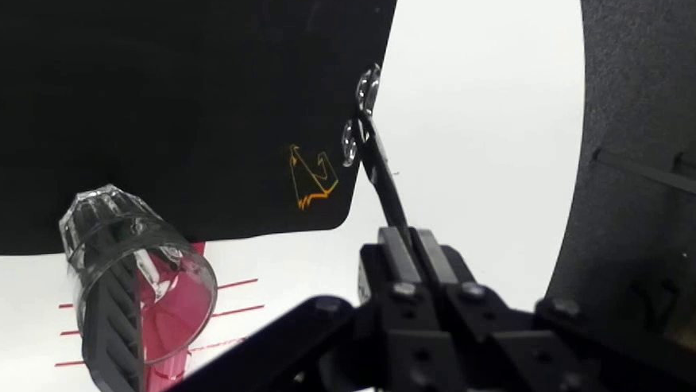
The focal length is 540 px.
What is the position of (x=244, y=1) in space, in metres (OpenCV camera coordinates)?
(-0.074, -0.139, 0.383)

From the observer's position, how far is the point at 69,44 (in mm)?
327

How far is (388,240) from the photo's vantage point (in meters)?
0.16

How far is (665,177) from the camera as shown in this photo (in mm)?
1977

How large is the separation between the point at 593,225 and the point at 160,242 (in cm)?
233.9

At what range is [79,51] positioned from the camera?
1.087 feet

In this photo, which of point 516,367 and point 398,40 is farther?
point 398,40

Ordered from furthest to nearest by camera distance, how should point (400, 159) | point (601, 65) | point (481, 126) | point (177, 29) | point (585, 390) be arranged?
point (601, 65), point (481, 126), point (400, 159), point (177, 29), point (585, 390)

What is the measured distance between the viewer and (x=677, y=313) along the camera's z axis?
3.10 meters

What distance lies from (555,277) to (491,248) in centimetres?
181.1

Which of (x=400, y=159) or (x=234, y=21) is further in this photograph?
(x=400, y=159)

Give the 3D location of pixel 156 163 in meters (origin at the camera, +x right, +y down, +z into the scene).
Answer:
(-0.141, -0.024, 0.389)

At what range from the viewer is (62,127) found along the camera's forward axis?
342 mm

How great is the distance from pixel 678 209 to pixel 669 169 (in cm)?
32.5

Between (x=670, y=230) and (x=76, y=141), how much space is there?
2.99 m

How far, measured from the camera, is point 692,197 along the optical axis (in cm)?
276.2

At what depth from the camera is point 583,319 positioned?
0.406 ft

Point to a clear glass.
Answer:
(204,310)
